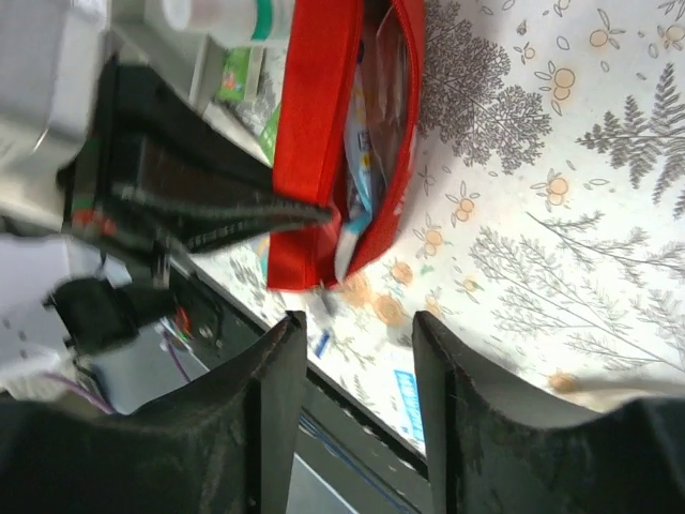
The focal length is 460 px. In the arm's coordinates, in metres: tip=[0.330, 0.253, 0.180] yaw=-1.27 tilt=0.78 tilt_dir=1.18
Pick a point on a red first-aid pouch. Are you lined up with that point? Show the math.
Red first-aid pouch: pixel (328, 27)
Where the gripper would land, going straight down: (542, 197)
Gap right in the image ≈ -0.061 m
Gap up in the image ≈ 0.090 m
Image right, in the arm's axes = (cos(yaw), sin(yaw)) = (cos(-1.27), sin(-1.27)) = (0.296, -0.955)
Image up, in the arm's axes = (-sin(yaw), cos(yaw)) = (0.955, 0.296)
Move = gap right × image right + gap up × image up = -0.061 × (0.296, -0.955) + 0.090 × (0.955, 0.296) = (0.068, 0.085) m
Goal = tip + move = (0.330, 0.253) + (0.068, 0.085) = (0.398, 0.338) m
Distance to move = √(0.068² + 0.085²) = 0.109 m
Lined up (within 0.02 m)? 0.109 ≥ 0.02, so no
